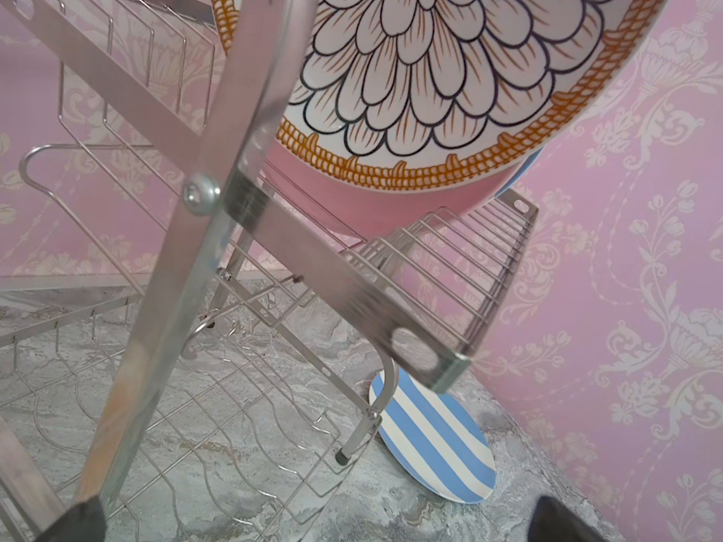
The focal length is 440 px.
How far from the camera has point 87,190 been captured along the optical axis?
0.458 meters

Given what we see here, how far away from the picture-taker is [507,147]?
20.5cm

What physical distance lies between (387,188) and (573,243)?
2.177ft

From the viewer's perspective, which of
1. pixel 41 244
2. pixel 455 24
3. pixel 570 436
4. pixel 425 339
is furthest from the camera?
pixel 570 436

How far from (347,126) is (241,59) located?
0.148 meters

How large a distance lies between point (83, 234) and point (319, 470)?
375 millimetres

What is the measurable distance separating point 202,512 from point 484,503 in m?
0.376

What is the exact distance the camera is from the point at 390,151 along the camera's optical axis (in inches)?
8.98

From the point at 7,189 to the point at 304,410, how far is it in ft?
1.286

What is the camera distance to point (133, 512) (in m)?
0.340

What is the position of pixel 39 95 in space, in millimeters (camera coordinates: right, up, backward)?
(-299, 153, -376)

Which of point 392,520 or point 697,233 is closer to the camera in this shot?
point 392,520

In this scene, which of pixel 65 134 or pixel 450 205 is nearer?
pixel 450 205

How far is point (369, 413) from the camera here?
1.534 feet

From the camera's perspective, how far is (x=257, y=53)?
0.293 feet

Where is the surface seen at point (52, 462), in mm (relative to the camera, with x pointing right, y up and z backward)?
(-253, -147, -332)

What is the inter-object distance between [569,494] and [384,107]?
2.278ft

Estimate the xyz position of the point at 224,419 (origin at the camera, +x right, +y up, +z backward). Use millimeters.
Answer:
(-149, -150, -459)

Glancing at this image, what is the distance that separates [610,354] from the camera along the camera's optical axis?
766 mm

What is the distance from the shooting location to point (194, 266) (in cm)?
11.1

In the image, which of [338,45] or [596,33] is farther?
[338,45]

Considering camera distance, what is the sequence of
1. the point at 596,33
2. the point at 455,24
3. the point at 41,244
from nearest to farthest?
the point at 596,33
the point at 455,24
the point at 41,244

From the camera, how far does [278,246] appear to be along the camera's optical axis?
110mm
